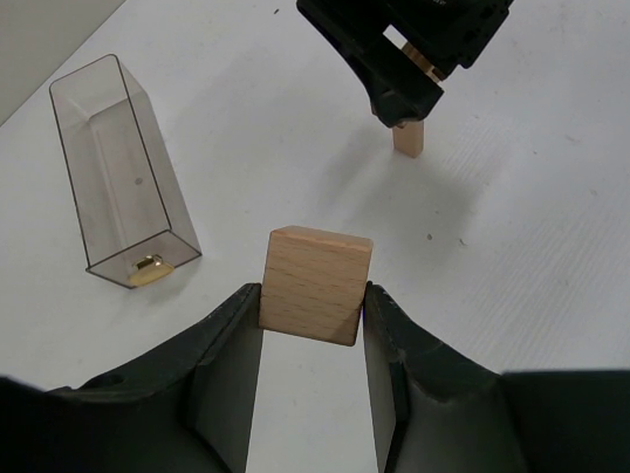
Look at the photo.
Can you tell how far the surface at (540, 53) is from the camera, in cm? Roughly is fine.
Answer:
44 cm
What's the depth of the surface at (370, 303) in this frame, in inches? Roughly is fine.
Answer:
5 in
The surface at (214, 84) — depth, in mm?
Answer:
512 mm
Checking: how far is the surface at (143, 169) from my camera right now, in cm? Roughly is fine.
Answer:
49 cm
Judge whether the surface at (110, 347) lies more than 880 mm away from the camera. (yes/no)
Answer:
no
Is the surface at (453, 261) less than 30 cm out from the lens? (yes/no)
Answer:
no
